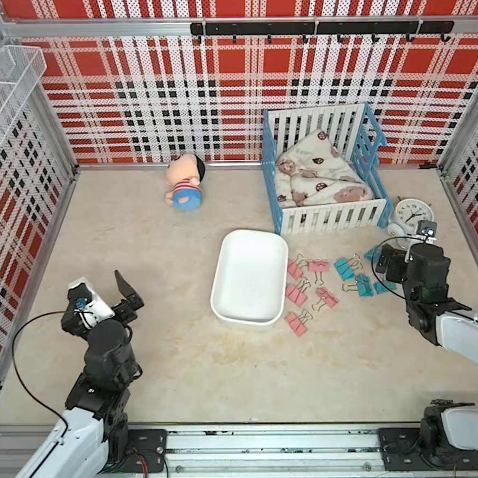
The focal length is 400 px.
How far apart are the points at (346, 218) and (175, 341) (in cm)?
52.8
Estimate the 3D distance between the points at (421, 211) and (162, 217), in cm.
70.7
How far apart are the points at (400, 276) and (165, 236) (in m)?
0.600
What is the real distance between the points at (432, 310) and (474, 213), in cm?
62.5
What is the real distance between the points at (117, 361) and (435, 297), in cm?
55.3
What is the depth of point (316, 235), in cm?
108.1
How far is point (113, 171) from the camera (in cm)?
127.3
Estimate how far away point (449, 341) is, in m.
0.616
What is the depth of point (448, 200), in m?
1.154
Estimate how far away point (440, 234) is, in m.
1.073
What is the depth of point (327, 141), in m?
1.164
